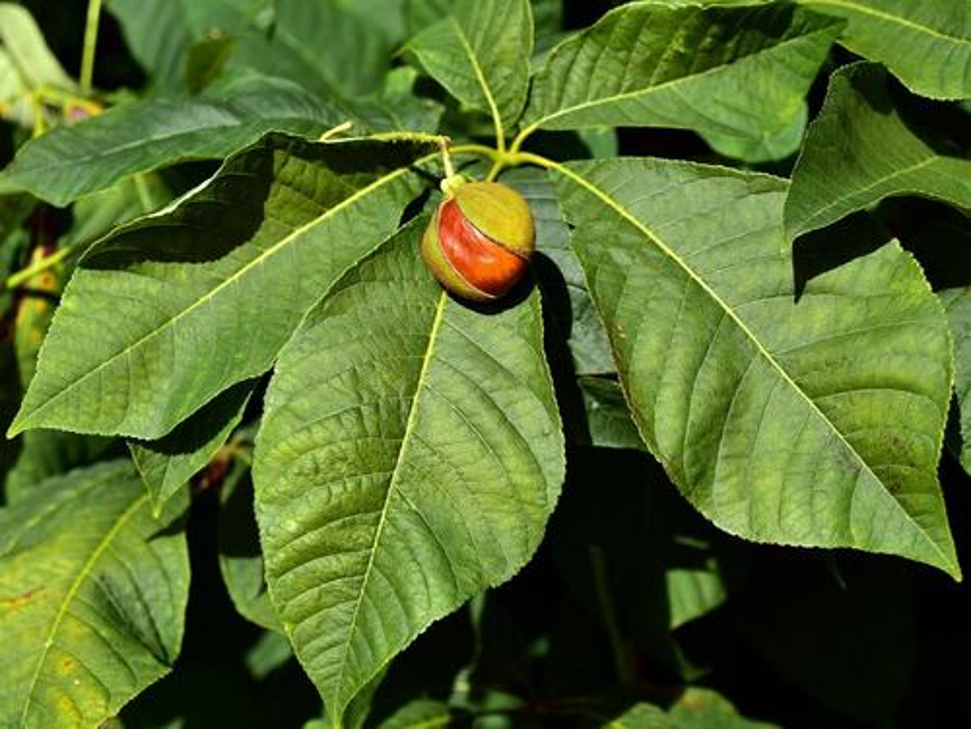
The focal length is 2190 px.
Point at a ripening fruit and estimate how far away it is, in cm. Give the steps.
Pixel: (480, 240)
Opposite edges: (463, 298), (496, 183)
Size in pixels = √((496 - 463)² + (298 - 183)²) = 120 px
True size ≈ 3.3 cm
Depth = focal length × true size / size in pixels = 2190 × 3.3 / 120 = 60.2 cm
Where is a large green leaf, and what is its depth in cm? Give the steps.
Pixel: (214, 282)
Opposite edges: (12, 430), (428, 142)
Size in pixels = √((428 - 12)² + (430 - 142)²) = 506 px
True size ≈ 14.4 cm
Depth = focal length × true size / size in pixels = 2190 × 14.4 / 506 = 62.3 cm
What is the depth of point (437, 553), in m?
0.597
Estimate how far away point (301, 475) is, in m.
0.597
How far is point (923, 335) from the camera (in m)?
0.589
